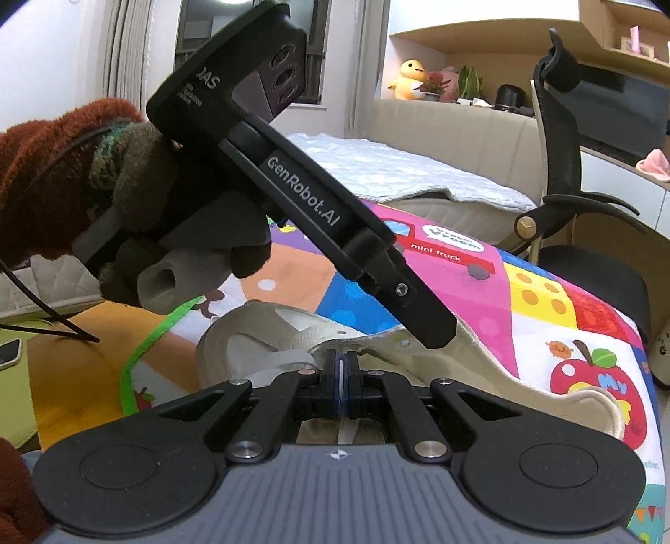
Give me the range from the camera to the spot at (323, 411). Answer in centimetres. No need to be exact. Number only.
9
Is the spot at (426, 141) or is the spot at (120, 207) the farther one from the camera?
spot at (426, 141)
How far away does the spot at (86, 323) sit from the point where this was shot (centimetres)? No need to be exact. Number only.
23
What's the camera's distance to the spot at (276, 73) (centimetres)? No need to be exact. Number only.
14
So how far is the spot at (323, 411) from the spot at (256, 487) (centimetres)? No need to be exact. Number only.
4
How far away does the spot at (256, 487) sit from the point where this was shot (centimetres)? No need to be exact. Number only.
5
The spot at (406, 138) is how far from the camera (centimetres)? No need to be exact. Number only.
169
